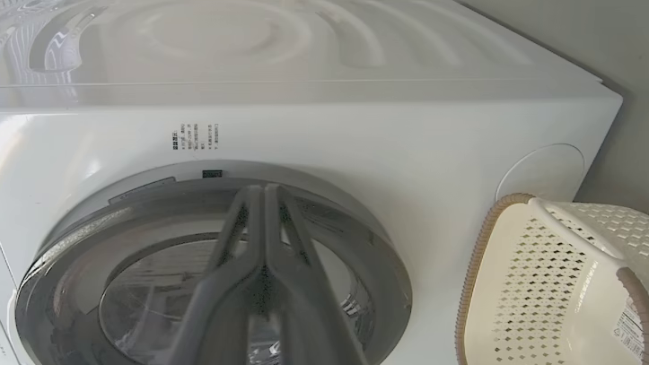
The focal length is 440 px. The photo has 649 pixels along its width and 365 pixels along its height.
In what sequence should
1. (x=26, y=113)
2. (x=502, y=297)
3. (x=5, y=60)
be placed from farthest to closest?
(x=502, y=297)
(x=5, y=60)
(x=26, y=113)

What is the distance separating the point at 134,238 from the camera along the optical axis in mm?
418

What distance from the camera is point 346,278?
51.5cm

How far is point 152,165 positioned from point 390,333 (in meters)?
0.350

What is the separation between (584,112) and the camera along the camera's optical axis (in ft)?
1.581

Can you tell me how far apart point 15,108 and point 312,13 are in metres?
0.417

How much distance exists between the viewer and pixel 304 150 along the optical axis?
0.429 meters

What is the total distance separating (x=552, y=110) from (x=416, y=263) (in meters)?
0.227

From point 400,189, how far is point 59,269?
1.174 ft

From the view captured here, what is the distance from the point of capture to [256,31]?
533 millimetres

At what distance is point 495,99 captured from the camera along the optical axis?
0.450 metres

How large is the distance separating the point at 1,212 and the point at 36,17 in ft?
0.885

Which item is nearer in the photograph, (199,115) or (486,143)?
(199,115)

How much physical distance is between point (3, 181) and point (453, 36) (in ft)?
1.821

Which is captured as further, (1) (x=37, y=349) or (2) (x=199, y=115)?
(1) (x=37, y=349)

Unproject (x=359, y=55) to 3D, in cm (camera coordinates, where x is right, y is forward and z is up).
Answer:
(4.0, 50.2, 14.4)

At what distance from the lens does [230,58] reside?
458 mm

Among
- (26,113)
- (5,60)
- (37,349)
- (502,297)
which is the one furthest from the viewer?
(502,297)

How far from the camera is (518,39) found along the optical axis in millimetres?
605

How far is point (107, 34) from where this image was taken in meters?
0.476

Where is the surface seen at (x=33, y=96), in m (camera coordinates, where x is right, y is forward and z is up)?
(-0.262, 0.357, 0.075)

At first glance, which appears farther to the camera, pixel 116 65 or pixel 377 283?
pixel 377 283

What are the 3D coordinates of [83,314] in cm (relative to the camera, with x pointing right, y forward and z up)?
(-27.3, 48.3, -15.3)
